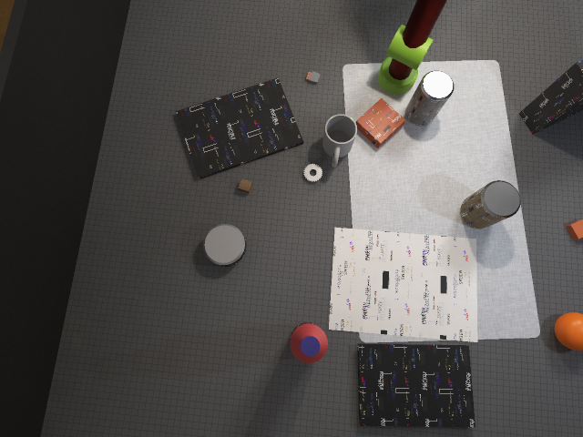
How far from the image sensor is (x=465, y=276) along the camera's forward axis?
86.3 centimetres

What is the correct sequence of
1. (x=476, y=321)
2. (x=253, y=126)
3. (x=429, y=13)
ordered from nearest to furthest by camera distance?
(x=429, y=13) → (x=476, y=321) → (x=253, y=126)

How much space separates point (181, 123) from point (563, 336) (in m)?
0.885

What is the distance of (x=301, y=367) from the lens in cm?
82.7

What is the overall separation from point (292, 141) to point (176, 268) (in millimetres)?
367

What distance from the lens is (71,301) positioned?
0.857 metres

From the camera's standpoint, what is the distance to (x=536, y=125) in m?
0.907

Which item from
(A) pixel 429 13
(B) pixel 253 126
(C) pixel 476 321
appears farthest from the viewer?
(B) pixel 253 126

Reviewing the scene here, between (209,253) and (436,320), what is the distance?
476 mm

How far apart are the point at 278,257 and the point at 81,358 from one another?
17.26 inches

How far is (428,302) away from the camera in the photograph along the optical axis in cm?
85.2

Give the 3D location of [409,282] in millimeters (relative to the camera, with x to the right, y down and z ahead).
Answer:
(242, 132, 861)

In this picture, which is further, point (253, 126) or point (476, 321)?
point (253, 126)

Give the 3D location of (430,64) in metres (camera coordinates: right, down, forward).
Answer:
(0.322, -0.358, 0.971)

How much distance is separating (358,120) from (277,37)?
290 millimetres

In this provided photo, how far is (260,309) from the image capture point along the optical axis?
2.794 feet

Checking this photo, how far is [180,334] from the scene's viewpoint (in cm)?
84.2

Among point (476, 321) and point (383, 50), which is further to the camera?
point (383, 50)

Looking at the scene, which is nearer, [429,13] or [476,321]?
[429,13]

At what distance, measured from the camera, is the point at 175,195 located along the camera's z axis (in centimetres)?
90.6

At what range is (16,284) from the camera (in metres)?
0.694

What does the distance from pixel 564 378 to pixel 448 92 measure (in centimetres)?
60.4

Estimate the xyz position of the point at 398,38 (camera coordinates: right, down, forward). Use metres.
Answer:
(0.210, -0.353, 0.823)
